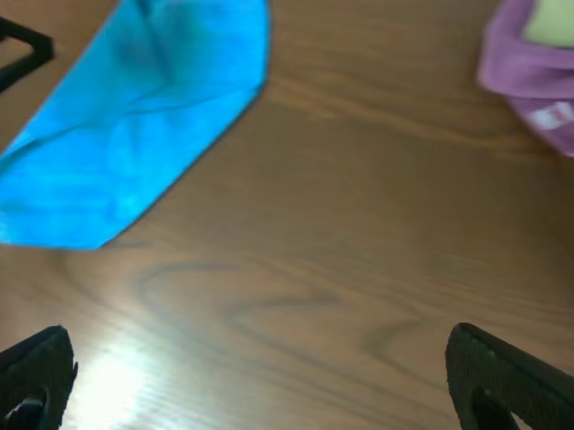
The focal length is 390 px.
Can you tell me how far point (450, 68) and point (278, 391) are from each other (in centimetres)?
37.4

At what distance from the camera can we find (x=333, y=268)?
0.384 metres

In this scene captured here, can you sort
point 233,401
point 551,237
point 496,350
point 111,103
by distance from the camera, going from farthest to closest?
point 111,103 → point 551,237 → point 233,401 → point 496,350

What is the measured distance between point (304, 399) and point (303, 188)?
20.2 centimetres

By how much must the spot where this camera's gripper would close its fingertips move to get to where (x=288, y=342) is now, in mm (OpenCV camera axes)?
(9, 87, 276)

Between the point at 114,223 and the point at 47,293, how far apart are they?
100mm

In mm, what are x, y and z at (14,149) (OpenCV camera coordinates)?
(-302, -72, 403)

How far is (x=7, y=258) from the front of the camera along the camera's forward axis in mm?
387

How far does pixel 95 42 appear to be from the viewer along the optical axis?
1.391 feet

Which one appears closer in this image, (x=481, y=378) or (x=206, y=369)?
(x=481, y=378)

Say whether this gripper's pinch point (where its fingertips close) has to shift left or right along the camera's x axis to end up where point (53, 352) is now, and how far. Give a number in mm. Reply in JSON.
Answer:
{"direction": "left", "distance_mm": 45}

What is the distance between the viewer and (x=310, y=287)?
38.1 cm

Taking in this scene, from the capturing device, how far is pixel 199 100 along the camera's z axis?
0.417 m

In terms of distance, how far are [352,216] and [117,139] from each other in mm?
263

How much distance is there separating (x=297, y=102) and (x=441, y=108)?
150mm

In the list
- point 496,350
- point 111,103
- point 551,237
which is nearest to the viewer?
point 496,350

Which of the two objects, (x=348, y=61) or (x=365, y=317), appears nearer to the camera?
(x=365, y=317)

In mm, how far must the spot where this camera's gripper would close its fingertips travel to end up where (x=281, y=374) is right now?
294

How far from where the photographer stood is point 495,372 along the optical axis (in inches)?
3.05

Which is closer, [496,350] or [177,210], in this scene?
[496,350]

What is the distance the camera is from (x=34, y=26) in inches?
17.42

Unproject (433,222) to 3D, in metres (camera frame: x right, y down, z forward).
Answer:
(0.142, 0.008, 0.393)

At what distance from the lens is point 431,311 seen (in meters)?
0.376

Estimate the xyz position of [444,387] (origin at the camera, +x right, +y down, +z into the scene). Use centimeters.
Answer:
(14.1, 15.6, 36.3)

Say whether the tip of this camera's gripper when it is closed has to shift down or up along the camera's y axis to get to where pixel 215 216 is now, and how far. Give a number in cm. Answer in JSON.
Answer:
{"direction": "up", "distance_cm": 3.3}

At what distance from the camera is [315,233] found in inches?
15.40

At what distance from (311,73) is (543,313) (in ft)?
1.070
